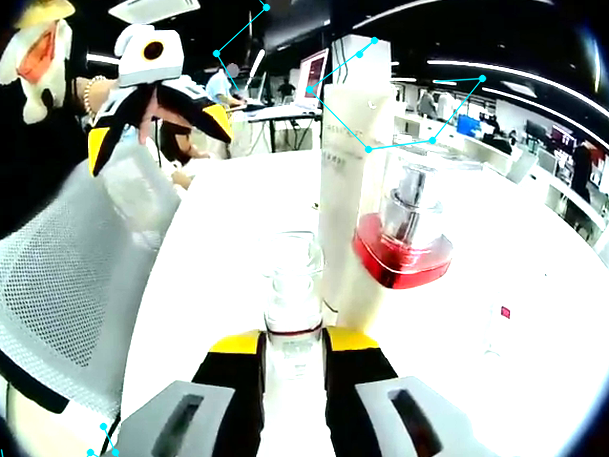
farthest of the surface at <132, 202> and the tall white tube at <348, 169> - the surface at <132, 202>
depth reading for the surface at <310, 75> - 29.6 inches
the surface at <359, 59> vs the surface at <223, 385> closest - the surface at <223, 385>
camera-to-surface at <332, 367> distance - 2.9 inches
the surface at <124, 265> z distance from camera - 9.3 inches
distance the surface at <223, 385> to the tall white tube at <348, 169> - 4.5 inches
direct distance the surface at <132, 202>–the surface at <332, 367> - 15.2 inches
